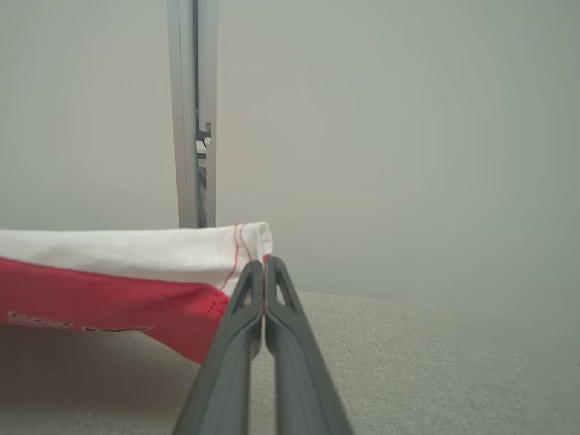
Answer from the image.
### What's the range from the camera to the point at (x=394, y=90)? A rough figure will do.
0.49 meters

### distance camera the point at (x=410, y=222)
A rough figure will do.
0.56 meters

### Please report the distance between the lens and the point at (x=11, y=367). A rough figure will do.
0.16 meters

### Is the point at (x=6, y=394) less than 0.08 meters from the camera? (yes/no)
no

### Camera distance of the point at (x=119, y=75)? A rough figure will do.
0.47 meters

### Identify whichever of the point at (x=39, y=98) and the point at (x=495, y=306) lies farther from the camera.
the point at (x=495, y=306)

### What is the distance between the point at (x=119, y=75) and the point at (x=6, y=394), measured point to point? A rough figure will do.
0.48 meters

